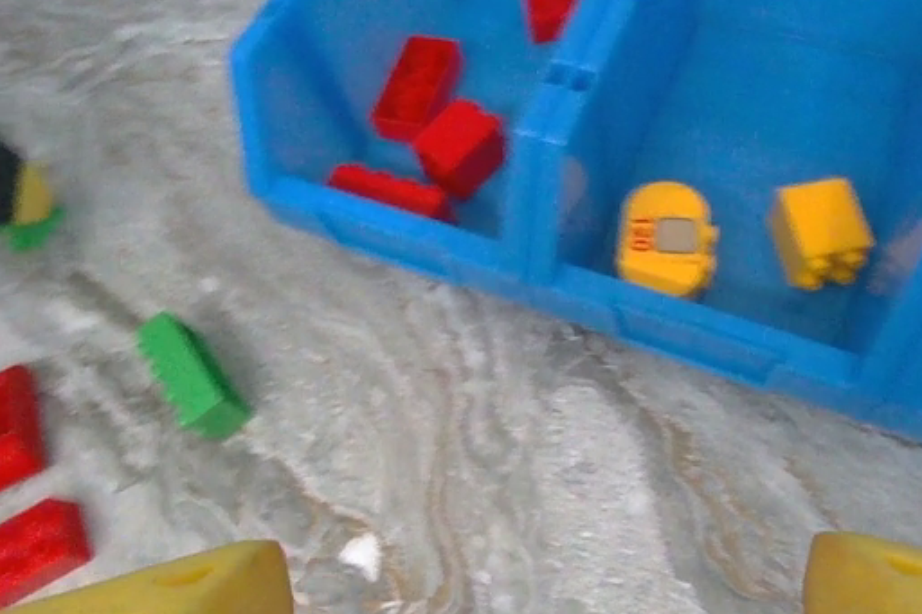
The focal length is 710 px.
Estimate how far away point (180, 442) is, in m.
0.355
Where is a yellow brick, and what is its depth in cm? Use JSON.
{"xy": [816, 222], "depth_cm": 32.4}
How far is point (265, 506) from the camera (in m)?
0.336
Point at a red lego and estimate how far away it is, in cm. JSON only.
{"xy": [424, 78], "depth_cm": 40.7}
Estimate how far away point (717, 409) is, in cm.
32.9
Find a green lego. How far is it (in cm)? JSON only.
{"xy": [197, 386], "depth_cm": 33.2}
